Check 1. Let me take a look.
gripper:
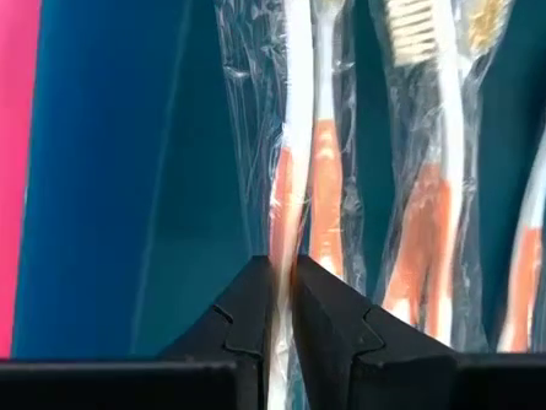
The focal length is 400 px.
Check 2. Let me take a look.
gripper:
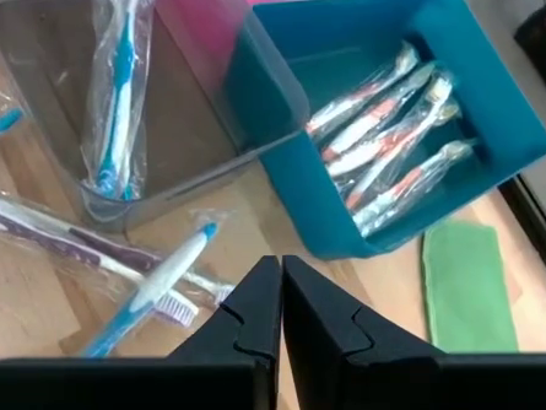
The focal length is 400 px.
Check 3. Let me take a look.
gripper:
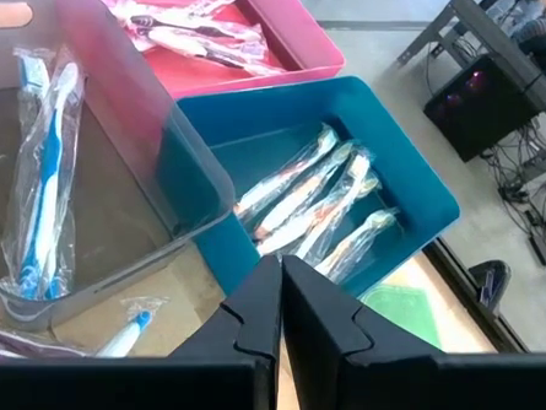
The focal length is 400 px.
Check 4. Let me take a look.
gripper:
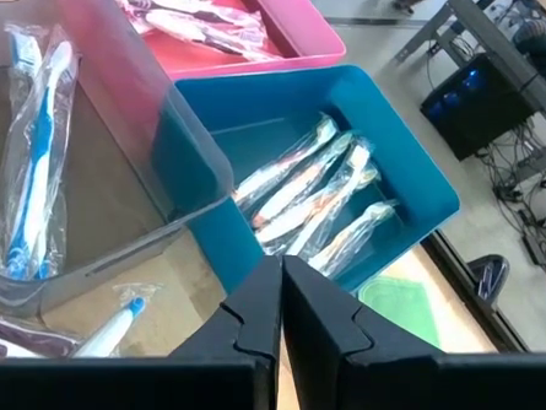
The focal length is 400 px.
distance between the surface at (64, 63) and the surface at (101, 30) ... 3.4 centimeters.
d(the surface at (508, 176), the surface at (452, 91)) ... 73.5 centimeters.
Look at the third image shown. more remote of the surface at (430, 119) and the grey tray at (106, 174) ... The surface at (430, 119).
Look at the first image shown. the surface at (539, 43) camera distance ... 12.8 centimeters.
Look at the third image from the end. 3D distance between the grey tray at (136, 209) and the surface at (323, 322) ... 14.6 centimeters.
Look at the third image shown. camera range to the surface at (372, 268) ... 36.5 centimeters.
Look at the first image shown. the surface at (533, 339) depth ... 14.0 centimeters.
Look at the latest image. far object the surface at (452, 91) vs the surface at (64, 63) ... The surface at (452, 91).
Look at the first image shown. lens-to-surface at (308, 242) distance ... 14.5 centimeters.
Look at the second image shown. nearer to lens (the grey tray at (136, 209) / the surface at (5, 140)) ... The grey tray at (136, 209).
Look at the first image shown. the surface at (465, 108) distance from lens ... 11.7 centimeters.
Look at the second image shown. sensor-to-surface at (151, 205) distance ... 19.5 centimeters.
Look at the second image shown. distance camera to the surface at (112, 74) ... 24.0 centimeters.
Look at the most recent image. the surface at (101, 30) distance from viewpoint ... 26.9 centimeters.
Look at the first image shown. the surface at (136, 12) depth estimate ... 12.1 centimeters.
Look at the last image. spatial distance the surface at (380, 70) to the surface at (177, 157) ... 262.3 centimeters.
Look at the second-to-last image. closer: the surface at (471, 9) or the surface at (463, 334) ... The surface at (463, 334).
